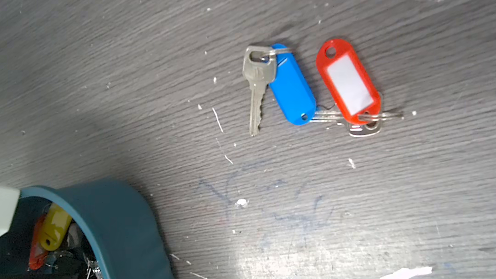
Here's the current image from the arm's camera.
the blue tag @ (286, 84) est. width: 21 mm.
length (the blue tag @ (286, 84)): 38 mm.
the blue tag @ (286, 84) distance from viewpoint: 186 mm.
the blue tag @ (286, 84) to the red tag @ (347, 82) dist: 36 mm.
